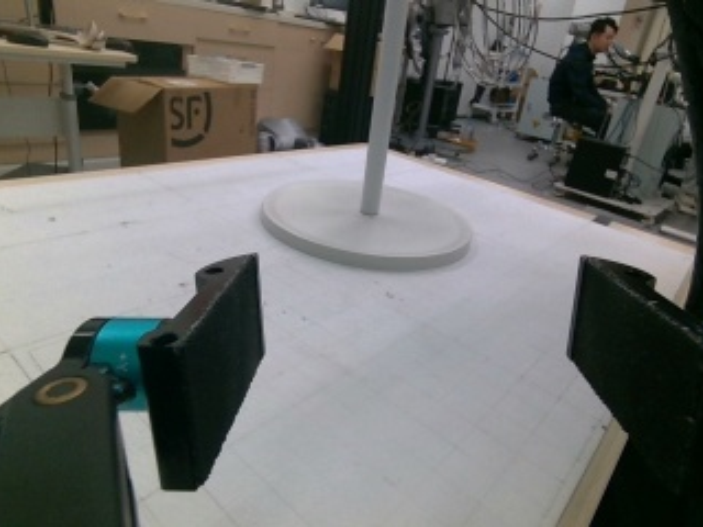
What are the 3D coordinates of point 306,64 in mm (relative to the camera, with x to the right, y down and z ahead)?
(-307, -1370, 3297)

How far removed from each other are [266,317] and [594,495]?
0.206 metres

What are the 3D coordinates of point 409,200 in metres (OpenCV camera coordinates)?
(0.066, -0.070, 0.534)

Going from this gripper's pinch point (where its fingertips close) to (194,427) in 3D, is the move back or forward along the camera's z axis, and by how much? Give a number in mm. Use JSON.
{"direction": "back", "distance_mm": 40}

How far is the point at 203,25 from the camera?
8.740ft

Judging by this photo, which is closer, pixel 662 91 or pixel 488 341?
pixel 488 341

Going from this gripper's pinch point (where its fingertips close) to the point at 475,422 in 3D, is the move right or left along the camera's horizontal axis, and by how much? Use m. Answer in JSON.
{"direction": "right", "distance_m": 0.051}

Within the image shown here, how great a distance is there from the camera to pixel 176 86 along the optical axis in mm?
1802

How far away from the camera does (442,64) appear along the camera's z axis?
4154 mm

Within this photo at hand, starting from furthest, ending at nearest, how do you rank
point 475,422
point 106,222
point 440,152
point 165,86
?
1. point 440,152
2. point 165,86
3. point 106,222
4. point 475,422

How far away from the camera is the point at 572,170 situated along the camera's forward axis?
3.046 meters

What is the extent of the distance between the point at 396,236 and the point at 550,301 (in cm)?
14.4

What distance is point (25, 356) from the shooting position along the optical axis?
0.251 m

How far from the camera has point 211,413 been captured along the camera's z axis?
80 mm

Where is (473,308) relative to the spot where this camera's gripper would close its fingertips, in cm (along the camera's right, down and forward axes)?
(7.8, 2.6, 24.4)

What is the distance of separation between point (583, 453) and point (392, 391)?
0.102 m

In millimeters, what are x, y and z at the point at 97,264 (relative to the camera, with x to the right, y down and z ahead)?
(-180, 1, 346)

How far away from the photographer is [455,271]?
412 millimetres

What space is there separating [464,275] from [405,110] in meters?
3.526

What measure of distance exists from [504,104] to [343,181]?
458.1cm

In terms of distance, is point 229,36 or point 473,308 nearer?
point 473,308

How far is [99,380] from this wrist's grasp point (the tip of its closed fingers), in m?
0.068

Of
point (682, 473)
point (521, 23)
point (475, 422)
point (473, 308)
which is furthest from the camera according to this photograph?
point (521, 23)

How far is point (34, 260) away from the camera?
13.43 inches

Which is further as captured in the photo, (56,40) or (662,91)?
(662,91)

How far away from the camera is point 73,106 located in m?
1.850

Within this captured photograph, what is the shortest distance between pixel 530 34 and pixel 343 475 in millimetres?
4529
